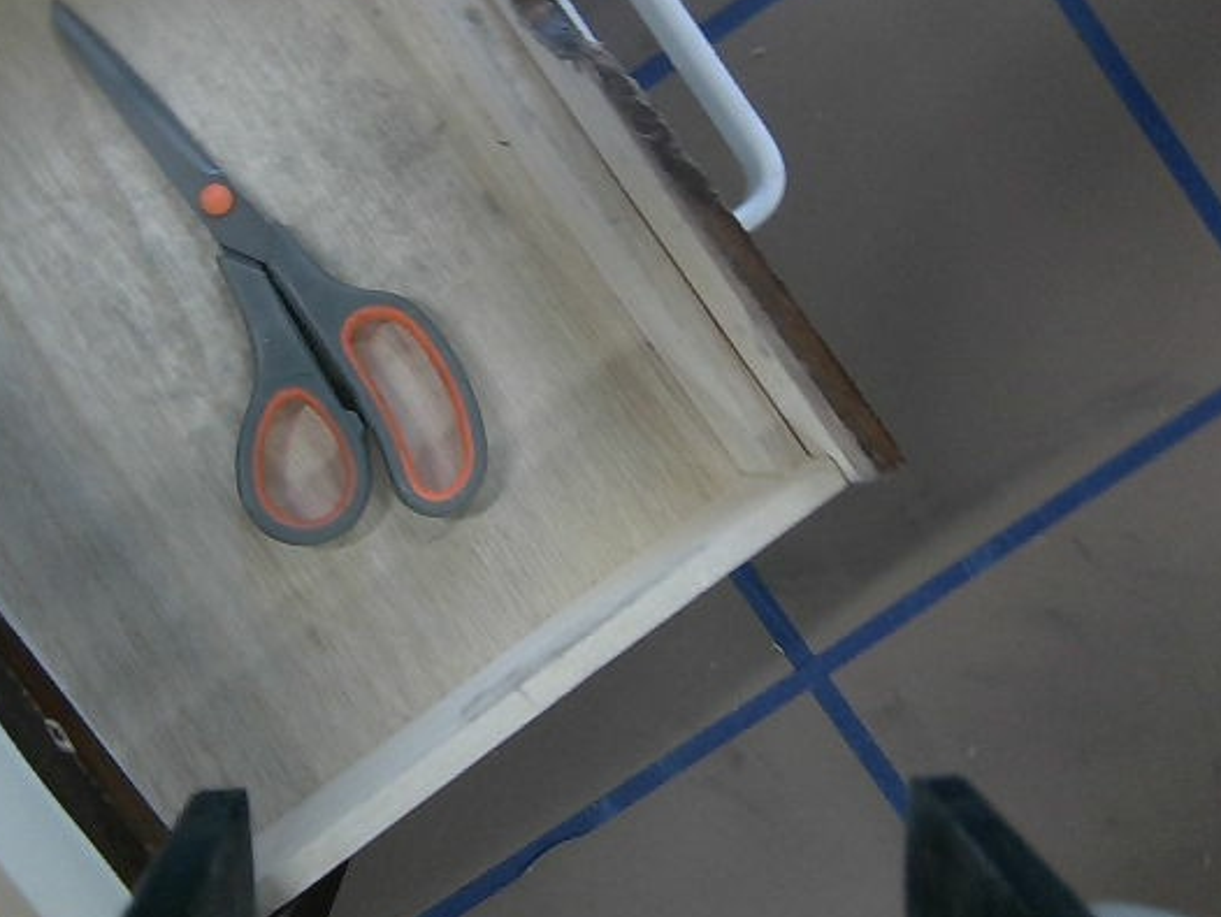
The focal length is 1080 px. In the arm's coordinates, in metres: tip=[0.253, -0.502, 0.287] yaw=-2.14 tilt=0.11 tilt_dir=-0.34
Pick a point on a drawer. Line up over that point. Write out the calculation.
Drawer: at (1, 344)
Spot straight below the gripper: (550, 599)
Gap right in the image ≈ -0.166 m
Gap up in the image ≈ 0.083 m
Image right, in the arm's axes = (cos(yaw), sin(yaw)) = (cos(-2.14), sin(-2.14)) = (-0.539, -0.842)
Image up, in the arm's axes = (-sin(yaw), cos(yaw)) = (0.842, -0.539)
Move = gap right × image right + gap up × image up = -0.166 × (-0.539, -0.842) + 0.083 × (0.842, -0.539) = (0.159, 0.095) m
Goal = tip + move = (0.253, -0.502) + (0.159, 0.095) = (0.412, -0.407) m
Length of the move = √(0.159² + 0.095²) = 0.185 m
Lined up to begin with (within 0.02 m)? 0.185 ≥ 0.02, so no
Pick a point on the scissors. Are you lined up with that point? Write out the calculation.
Scissors: at (326, 333)
Spot straight below the gripper: (550, 599)
Gap right in the image ≈ -0.066 m
Gap up in the image ≈ 0.085 m
Image right, in the arm's axes = (cos(yaw), sin(yaw)) = (cos(-2.14), sin(-2.14)) = (-0.539, -0.842)
Image up, in the arm's axes = (-sin(yaw), cos(yaw)) = (0.842, -0.539)
Move = gap right × image right + gap up × image up = -0.066 × (-0.539, -0.842) + 0.085 × (0.842, -0.539) = (0.107, 0.010) m
Goal = tip + move = (0.253, -0.502) + (0.107, 0.010) = (0.360, -0.492) m
Length of the move = √(0.107² + 0.010²) = 0.107 m
Lined up (within 0.02 m)? 0.107 ≥ 0.02, so no
